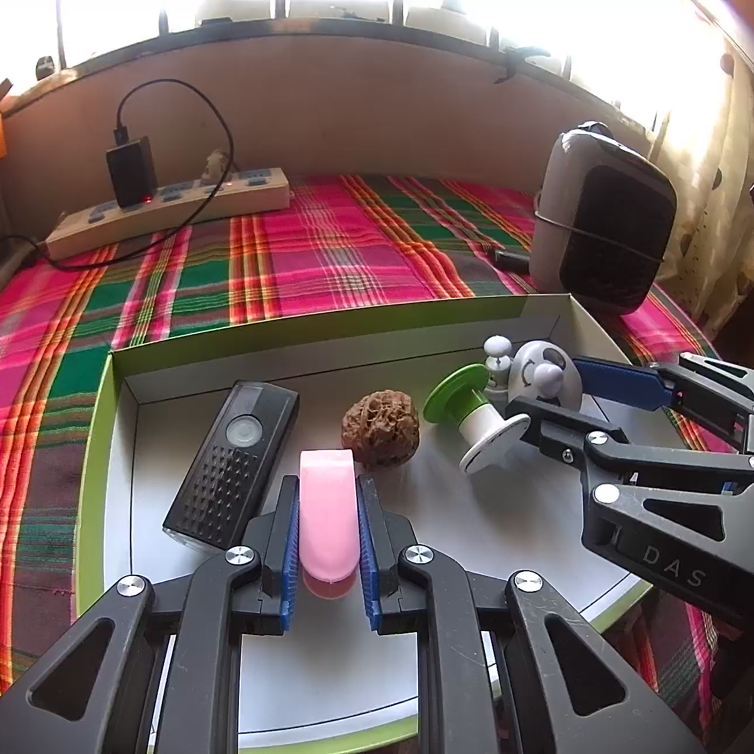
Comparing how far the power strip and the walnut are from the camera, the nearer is the walnut.
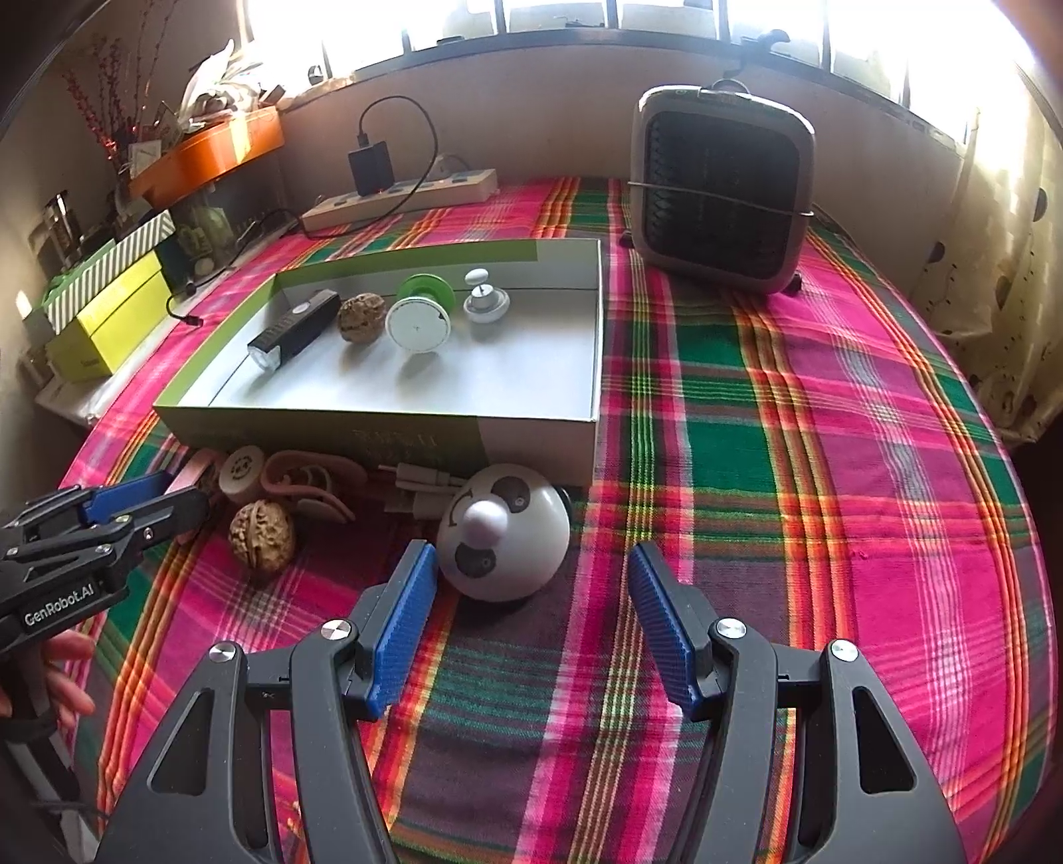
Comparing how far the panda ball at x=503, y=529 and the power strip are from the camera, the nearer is the panda ball.
